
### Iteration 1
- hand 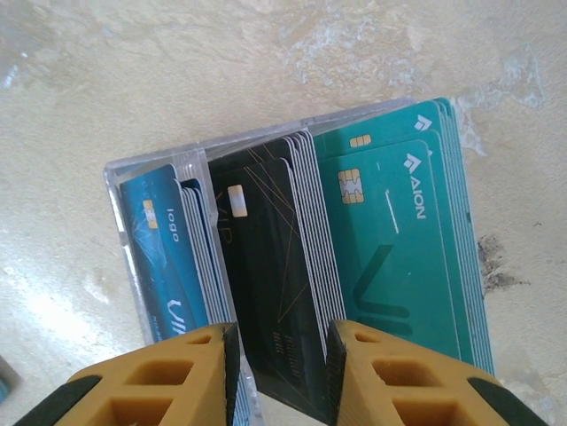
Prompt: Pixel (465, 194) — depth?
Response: 9.5 cm

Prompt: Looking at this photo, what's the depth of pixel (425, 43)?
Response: 16.5 cm


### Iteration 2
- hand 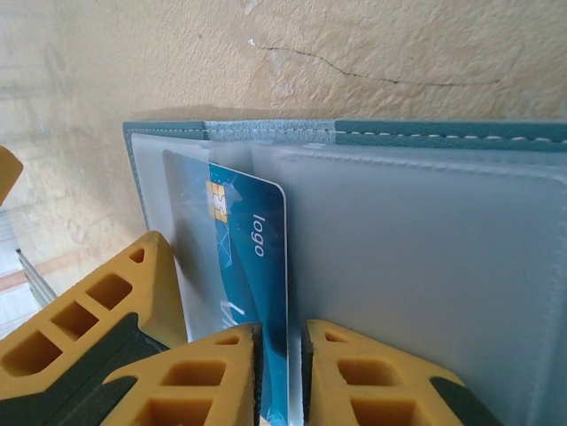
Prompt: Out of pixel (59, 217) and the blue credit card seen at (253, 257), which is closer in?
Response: the blue credit card seen at (253, 257)

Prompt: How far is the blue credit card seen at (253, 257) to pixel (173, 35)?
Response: 7.1 cm

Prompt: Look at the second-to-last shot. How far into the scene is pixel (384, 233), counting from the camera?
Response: 10.6 cm

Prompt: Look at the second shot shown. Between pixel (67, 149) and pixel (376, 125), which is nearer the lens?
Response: pixel (376, 125)

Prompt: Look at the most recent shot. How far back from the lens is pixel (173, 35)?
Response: 10.4 cm

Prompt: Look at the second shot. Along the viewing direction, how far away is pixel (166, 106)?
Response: 11.9 cm

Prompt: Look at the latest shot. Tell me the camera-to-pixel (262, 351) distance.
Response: 9.0 cm

